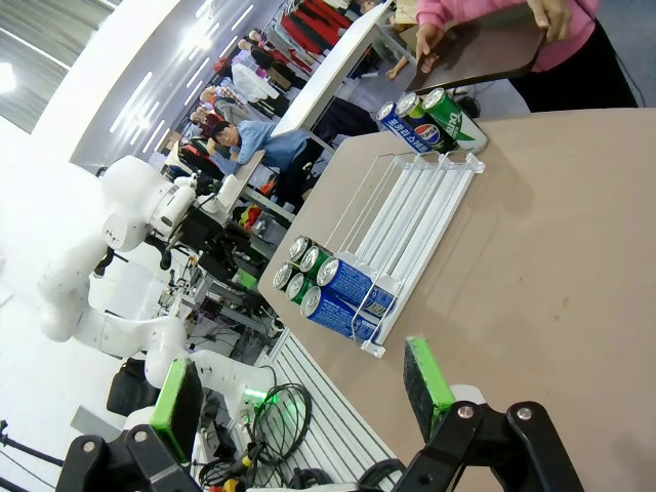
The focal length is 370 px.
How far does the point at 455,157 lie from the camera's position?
2.245 feet

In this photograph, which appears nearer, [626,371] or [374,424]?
[626,371]

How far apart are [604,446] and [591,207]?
0.294 m

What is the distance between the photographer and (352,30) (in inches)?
91.70

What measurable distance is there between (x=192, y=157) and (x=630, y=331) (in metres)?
4.111

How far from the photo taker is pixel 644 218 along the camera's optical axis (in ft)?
1.062

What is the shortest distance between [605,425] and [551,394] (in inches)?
3.07

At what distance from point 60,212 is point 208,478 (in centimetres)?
385.5

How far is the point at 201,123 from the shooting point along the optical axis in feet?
15.764

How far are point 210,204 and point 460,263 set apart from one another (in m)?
0.428

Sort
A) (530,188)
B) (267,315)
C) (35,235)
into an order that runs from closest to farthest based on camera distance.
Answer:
1. (530,188)
2. (267,315)
3. (35,235)

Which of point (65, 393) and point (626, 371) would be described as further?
point (65, 393)

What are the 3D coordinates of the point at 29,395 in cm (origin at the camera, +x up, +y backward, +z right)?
(-145.6, -274.0, -309.5)

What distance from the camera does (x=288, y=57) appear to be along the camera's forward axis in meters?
4.669

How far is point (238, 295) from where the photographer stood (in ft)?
10.344

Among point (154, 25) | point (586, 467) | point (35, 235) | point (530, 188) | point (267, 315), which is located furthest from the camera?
point (154, 25)

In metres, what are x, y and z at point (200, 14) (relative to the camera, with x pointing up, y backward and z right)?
(3.456, -4.363, -1.846)

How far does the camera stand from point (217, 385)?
1.019 metres

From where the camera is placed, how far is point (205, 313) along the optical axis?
9.580ft

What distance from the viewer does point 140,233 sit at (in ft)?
2.034

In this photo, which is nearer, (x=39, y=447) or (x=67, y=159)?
(x=39, y=447)

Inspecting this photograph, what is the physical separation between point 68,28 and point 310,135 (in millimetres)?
3684

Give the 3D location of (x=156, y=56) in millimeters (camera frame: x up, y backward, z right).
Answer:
(2642, -4115, -2301)
